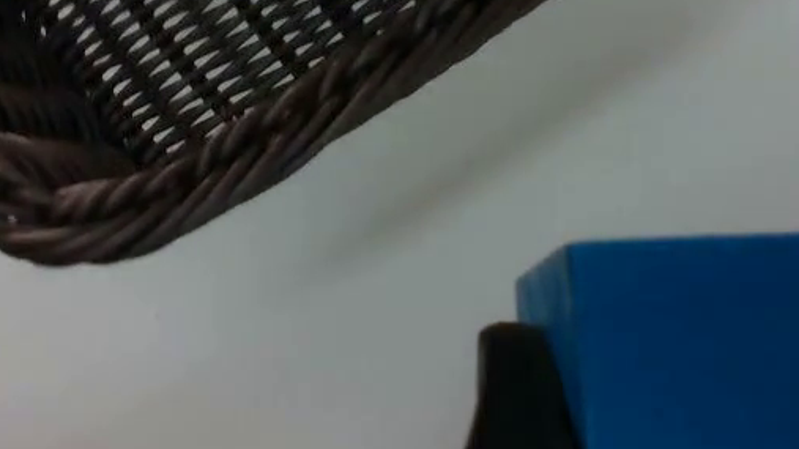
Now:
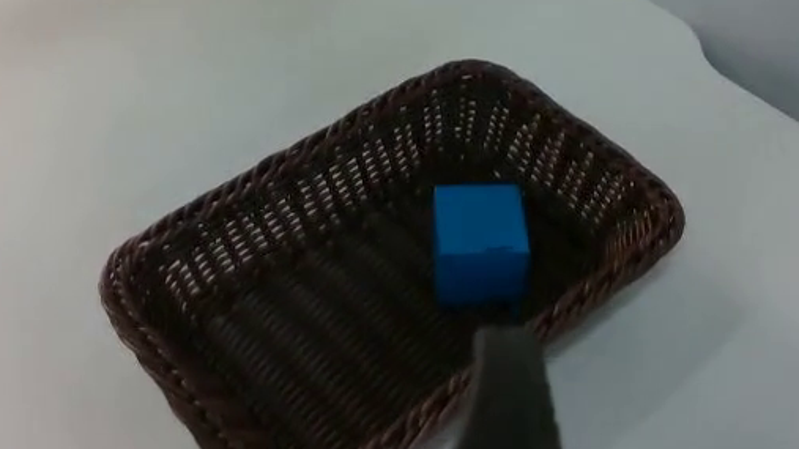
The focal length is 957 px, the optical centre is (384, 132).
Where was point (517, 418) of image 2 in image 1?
on the gripper
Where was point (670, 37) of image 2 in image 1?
out of view
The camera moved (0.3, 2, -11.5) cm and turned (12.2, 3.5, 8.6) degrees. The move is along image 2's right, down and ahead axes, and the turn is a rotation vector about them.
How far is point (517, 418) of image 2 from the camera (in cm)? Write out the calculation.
Match in image 1: it moves with the camera, so can't triangulate
Estimated depth ≈ 9.1 cm
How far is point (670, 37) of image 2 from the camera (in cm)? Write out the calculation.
Match in image 1: out of view, so can't triangulate
Estimated depth ≈ 76.3 cm
